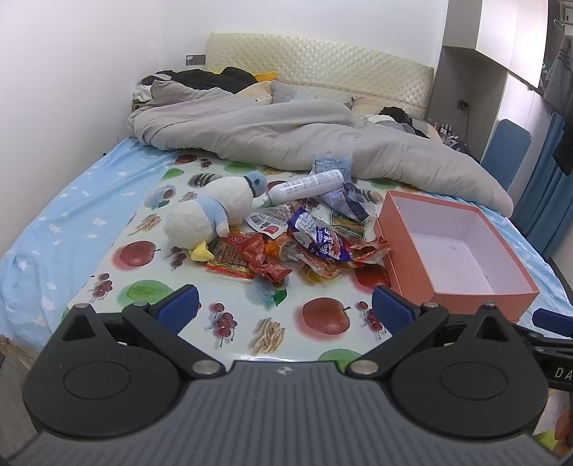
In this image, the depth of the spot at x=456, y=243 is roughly 65 cm.
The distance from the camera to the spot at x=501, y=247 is 49 cm.
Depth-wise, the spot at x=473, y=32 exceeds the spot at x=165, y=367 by 104 cm.
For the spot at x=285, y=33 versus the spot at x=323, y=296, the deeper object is the spot at x=285, y=33.
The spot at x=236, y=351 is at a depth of 35 cm.
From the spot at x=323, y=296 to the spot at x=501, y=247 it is 46 cm.
